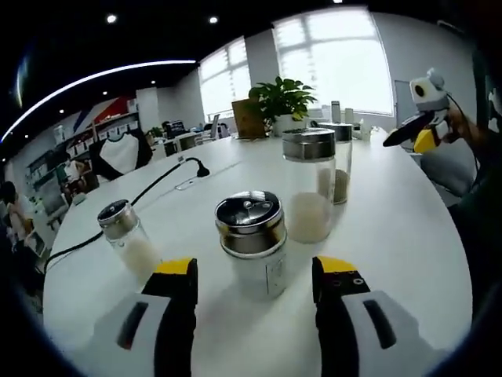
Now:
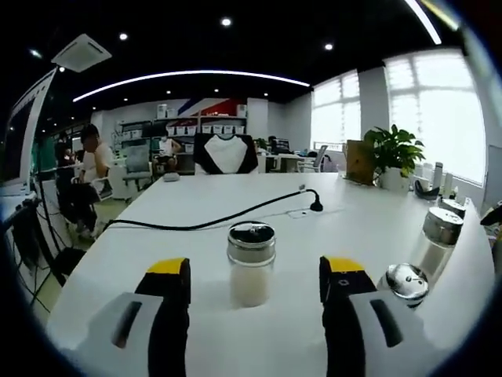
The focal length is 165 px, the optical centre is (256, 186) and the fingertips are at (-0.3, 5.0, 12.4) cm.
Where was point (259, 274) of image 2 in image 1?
[133, 245]
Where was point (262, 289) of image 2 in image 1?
[148, 259]
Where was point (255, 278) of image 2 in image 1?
[133, 249]
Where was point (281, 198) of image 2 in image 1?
[163, 176]
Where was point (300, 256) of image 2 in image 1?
[188, 221]
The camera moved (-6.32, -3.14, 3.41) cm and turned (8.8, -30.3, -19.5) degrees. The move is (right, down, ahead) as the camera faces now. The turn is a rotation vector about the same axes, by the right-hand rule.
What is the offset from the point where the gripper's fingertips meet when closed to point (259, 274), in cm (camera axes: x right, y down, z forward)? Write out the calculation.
In image 1: (133, 245)
Lens distortion: too large to triangulate
Estimated depth ≈ 13.5 cm
Right of the camera ≈ 0.3 cm
Down from the camera ≈ 8.0 cm
Offset = (right, down, depth) − fingertips = (0.3, 8.0, 13.5) − (-0.3, 5.0, 12.4) = (0.6, 3.0, 1.1) cm
Between the fingers? no
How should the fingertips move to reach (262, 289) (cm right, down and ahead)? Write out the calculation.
In image 1: (148, 259)
Lens distortion: too large to triangulate
Estimated depth ≈ 14.2 cm
Right of the camera ≈ 0.6 cm
Down from the camera ≈ 10.3 cm
Offset = (right, down, depth) − fingertips = (0.6, 10.3, 14.2) − (-0.3, 5.0, 12.4) = (0.9, 5.3, 1.8) cm
Between the fingers? no
